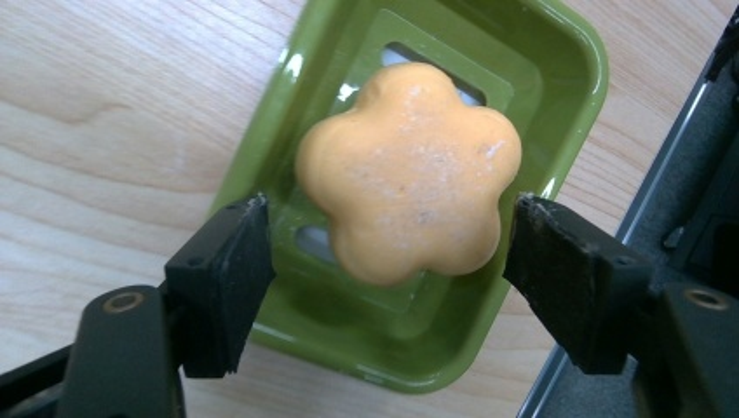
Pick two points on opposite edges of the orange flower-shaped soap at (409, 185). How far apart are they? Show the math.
True span ≈ 5.8 cm
Opposite edges: (335, 250), (496, 111)
Apparent span = sqrt((496 - 335)^2 + (250 - 111)^2) = 213 px
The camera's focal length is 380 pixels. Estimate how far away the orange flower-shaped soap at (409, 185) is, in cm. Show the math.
Distance from the camera = focal length * true span / apparent span = 380 * 5.8 / 213 = 10.3 cm
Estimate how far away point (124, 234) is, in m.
0.131
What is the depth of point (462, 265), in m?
0.110
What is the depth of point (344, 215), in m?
0.103
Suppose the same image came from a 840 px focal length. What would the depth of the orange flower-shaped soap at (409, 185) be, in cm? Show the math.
Distance from the camera = focal length * true span / apparent span = 840 * 5.8 / 213 = 22.9 cm
